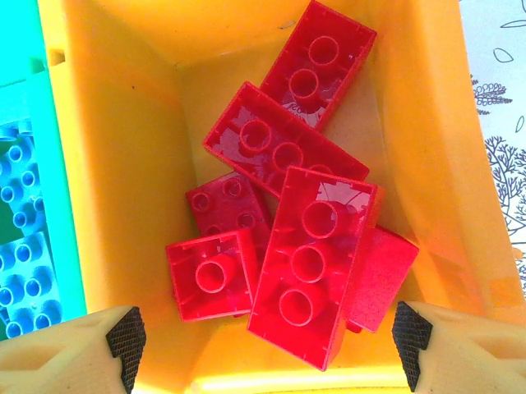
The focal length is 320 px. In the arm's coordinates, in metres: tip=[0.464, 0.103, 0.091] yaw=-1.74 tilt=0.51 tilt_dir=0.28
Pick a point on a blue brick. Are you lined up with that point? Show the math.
Blue brick: pixel (29, 300)
Going straight down, the gripper lands at: (282, 298)
Gap right in the image ≈ -0.116 m
Gap up in the image ≈ -0.008 m
Image right, in the arm's axes = (cos(yaw), sin(yaw)) = (cos(-1.74), sin(-1.74)) = (-0.168, -0.986)
Image up, in the arm's axes = (-sin(yaw), cos(yaw)) = (0.986, -0.168)
Move = gap right * image right + gap up * image up = -0.116 * (-0.168, -0.986) + (-0.008) * (0.986, -0.168) = (0.012, 0.116) m
New position = tip + move = (0.464, 0.103) + (0.012, 0.116) = (0.476, 0.219) m
Length of the move = sqrt(0.012^2 + 0.116^2) = 0.117 m
Lined up (within 0.02 m)? 0.117 >= 0.02, so no
